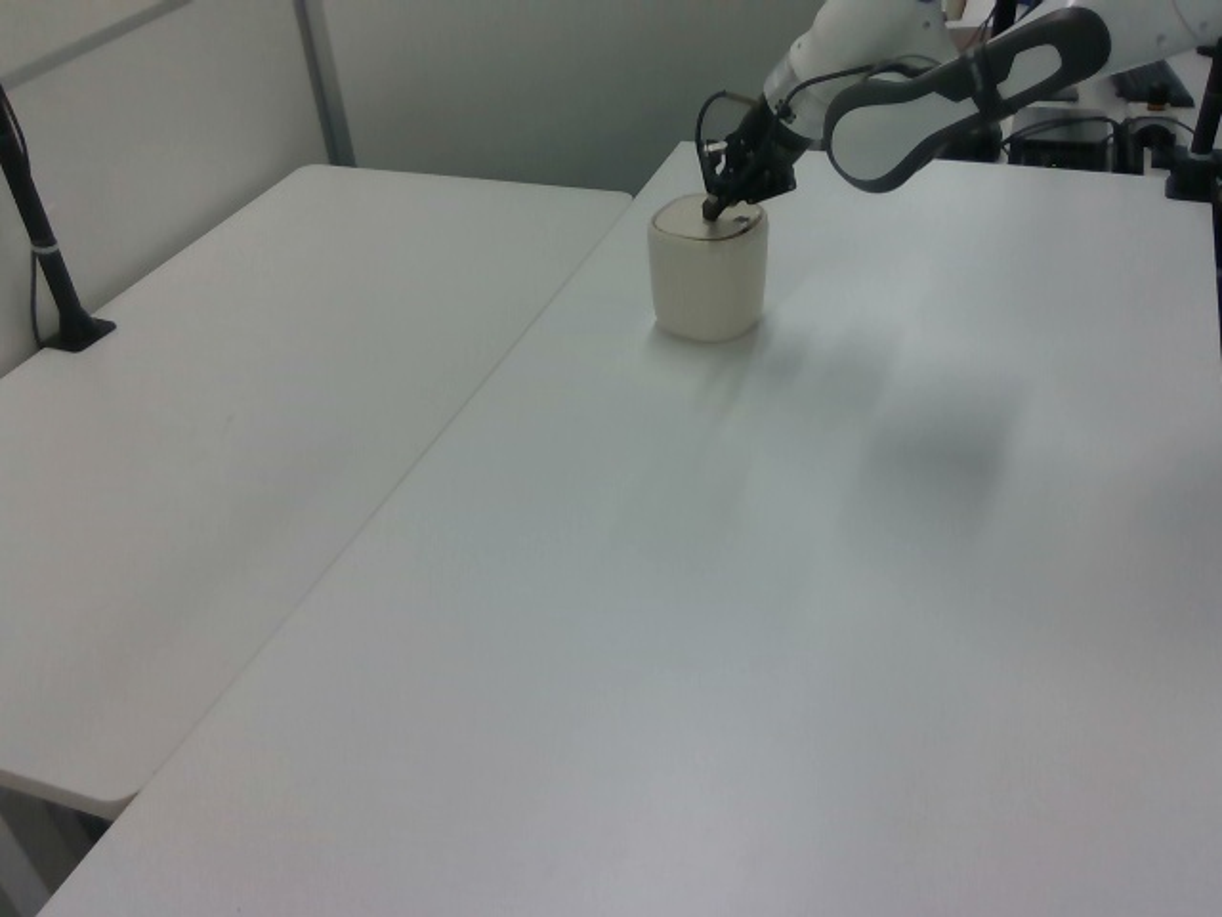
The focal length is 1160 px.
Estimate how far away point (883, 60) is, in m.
1.099
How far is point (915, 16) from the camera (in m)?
1.060
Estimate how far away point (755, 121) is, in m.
1.211
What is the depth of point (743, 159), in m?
1.257
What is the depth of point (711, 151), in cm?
125.2
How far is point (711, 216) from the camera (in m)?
1.343
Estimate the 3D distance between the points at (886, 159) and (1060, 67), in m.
0.160
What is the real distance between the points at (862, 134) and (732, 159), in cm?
23.9
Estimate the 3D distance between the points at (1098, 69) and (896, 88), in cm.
16.4
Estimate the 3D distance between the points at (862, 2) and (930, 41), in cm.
7.3
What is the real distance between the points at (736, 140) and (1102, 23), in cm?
40.7
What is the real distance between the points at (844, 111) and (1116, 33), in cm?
22.8
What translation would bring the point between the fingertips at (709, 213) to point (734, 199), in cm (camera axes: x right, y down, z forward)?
2.5, -0.7, -3.7
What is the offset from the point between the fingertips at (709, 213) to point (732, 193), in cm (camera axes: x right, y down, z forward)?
2.3, -1.3, -3.9
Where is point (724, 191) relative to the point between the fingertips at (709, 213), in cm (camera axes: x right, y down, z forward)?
1.3, -1.3, -5.0
